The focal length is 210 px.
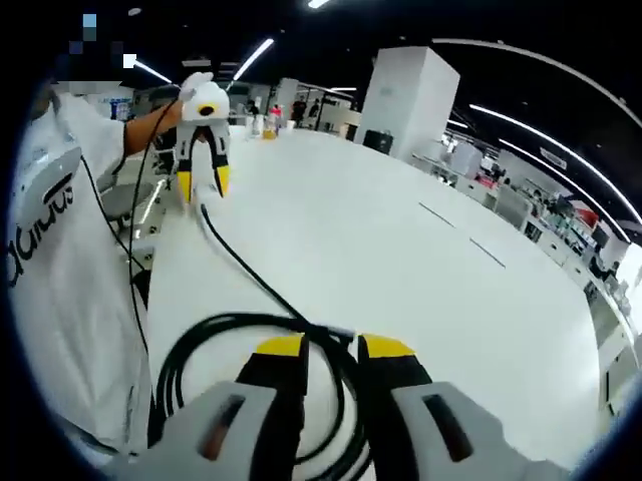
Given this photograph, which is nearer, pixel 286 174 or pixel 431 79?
pixel 286 174

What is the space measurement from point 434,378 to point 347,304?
11.4 cm

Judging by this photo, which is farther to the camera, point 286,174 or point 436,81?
point 436,81

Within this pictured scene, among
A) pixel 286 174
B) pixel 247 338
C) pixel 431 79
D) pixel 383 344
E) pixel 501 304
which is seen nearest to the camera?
pixel 383 344

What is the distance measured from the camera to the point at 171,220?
246mm

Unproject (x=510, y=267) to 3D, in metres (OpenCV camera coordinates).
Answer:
(0.418, 0.052, 0.369)

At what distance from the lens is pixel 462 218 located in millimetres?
558

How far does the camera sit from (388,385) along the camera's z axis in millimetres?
64

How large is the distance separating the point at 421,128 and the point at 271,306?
346.1 centimetres

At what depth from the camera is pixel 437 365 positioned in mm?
158

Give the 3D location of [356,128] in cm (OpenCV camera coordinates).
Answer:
(45.2, -218.7, 354.5)

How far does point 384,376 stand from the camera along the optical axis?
69 mm

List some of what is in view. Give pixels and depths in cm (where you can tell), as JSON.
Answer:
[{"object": "coil", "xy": [191, 351], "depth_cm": 12.2}, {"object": "cable", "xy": [268, 289]}]

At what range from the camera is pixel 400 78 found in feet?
7.87

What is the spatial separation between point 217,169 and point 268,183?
0.16 m

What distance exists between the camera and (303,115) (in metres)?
6.76

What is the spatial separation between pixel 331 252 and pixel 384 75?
377.8 centimetres

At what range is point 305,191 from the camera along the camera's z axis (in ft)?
1.42
